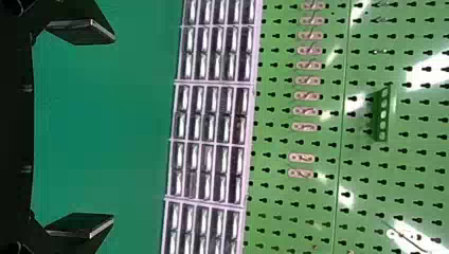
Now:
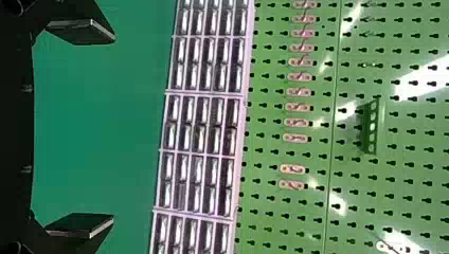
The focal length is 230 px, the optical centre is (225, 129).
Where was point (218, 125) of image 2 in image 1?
[228, 114]
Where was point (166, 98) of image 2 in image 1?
[176, 89]
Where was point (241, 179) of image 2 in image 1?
[251, 168]
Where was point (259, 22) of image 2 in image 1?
[268, 10]
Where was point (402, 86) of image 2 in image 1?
[415, 72]
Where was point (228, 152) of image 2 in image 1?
[238, 141]
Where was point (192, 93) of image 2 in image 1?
[201, 83]
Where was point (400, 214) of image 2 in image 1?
[412, 202]
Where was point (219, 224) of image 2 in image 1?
[230, 212]
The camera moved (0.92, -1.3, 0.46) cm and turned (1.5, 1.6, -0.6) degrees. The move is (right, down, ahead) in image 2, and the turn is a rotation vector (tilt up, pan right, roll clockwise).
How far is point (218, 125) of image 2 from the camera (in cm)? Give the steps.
In image 1: (228, 114)
Lens distortion: small
With the camera's turn undone = (228, 114) rotated by (-1.5, -1.6, 0.6) degrees = (222, 120)
Shift in y = 120 − 125 = -5 px, too small to triangulate
Depth by eye ≈ 61.5 cm
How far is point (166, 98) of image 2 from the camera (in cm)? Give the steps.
In image 1: (176, 89)
Lens distortion: small
With the camera's turn undone = (176, 89) rotated by (-1.5, -1.6, 0.6) degrees = (170, 94)
Shift in x = 170 − 166 = 4 px, too small to triangulate
Depth by eye ≈ 64.8 cm
